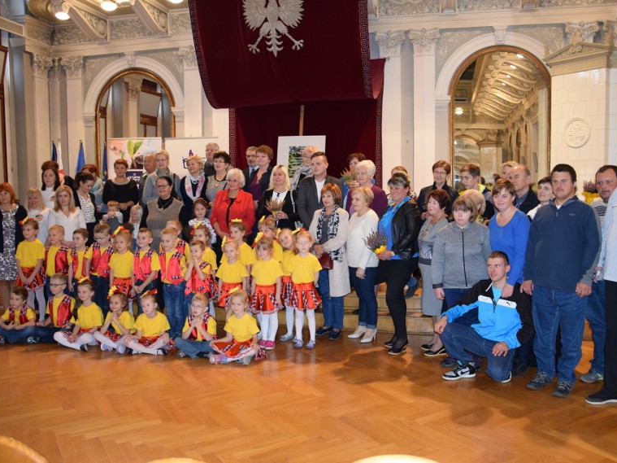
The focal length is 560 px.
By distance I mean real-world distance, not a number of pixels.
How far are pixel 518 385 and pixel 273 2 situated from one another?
5.48 meters

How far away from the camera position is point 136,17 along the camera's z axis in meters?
10.3

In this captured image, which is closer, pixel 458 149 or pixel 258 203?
pixel 258 203

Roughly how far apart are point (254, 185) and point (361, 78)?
7.67 ft

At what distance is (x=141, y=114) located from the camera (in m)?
14.4

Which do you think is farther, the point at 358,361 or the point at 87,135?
the point at 87,135

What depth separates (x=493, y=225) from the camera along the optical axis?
14.1 feet

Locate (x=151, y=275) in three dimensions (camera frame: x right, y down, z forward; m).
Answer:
(-1.50, 0.42, 5.43)

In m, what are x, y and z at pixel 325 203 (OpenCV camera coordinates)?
(0.16, -0.26, 5.19)

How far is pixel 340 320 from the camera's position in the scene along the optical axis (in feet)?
17.8

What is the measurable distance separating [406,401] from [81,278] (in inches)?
135

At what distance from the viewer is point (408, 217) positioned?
15.9 feet

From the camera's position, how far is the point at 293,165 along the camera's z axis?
8.33 metres

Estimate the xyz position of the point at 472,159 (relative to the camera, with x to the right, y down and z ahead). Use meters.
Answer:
(4.72, -2.08, 16.02)

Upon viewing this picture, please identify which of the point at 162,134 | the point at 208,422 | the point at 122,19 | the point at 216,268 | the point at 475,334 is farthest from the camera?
the point at 162,134

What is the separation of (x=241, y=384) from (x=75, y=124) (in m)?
8.46

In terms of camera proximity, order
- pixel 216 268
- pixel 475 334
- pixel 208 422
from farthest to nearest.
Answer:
pixel 216 268, pixel 475 334, pixel 208 422

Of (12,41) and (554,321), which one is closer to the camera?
(554,321)

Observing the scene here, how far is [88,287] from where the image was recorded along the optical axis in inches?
209

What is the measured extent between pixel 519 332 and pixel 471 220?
2.98 ft

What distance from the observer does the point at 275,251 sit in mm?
5342

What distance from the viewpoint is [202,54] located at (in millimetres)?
7733

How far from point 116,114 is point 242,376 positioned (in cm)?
1063
